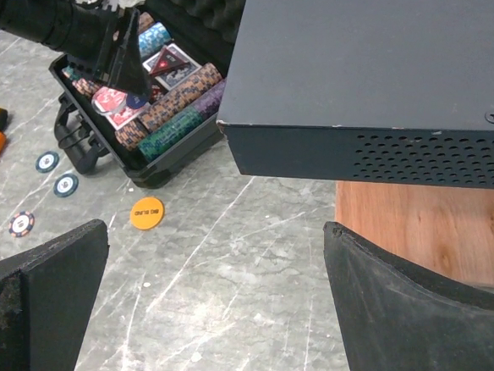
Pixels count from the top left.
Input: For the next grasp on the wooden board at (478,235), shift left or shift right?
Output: right
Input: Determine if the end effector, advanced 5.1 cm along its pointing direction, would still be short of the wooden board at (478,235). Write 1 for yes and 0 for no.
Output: 1
